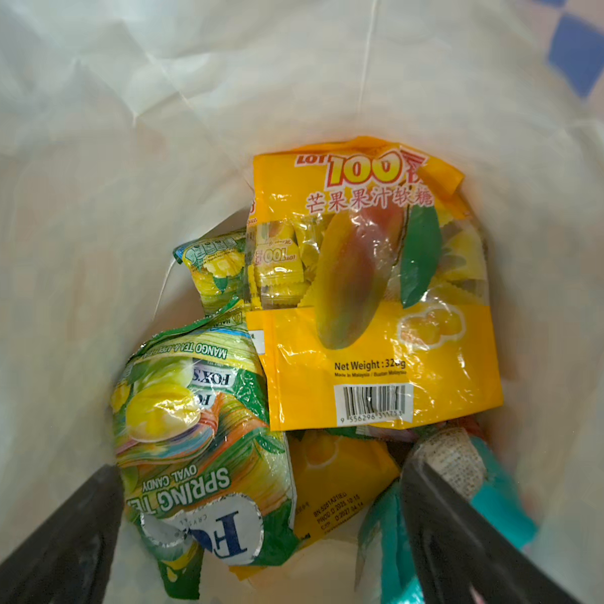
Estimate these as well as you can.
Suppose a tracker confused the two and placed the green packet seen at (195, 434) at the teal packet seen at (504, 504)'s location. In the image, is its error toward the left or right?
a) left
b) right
b
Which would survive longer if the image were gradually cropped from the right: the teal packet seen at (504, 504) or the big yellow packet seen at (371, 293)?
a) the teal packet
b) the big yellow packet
b
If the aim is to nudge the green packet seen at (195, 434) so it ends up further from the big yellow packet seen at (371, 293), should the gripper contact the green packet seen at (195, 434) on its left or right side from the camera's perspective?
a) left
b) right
b
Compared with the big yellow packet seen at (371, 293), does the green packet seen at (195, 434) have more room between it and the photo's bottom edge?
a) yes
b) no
b
